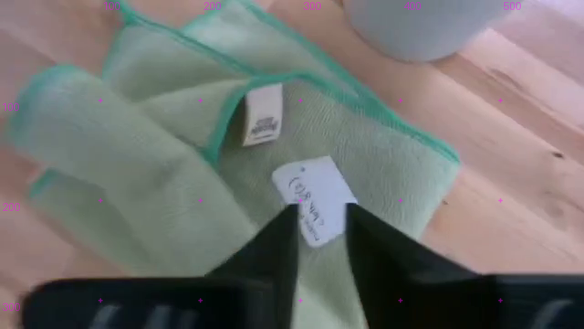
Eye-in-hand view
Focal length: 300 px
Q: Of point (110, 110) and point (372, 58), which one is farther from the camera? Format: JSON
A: {"value": "point (372, 58)"}
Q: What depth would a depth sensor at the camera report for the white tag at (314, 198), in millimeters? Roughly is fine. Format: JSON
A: {"value_mm": 181}
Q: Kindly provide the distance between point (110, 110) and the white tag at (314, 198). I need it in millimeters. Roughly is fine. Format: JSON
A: {"value_mm": 126}
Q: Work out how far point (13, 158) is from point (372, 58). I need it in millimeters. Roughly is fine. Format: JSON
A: {"value_mm": 240}
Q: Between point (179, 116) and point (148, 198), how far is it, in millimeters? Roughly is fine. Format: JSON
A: {"value_mm": 51}
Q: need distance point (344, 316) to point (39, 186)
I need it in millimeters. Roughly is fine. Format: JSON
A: {"value_mm": 207}
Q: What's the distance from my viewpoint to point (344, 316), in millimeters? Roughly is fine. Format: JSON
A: {"value_mm": 177}
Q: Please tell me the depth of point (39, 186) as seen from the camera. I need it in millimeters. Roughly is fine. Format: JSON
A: {"value_mm": 185}
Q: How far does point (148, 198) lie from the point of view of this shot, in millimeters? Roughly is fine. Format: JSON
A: {"value_mm": 165}
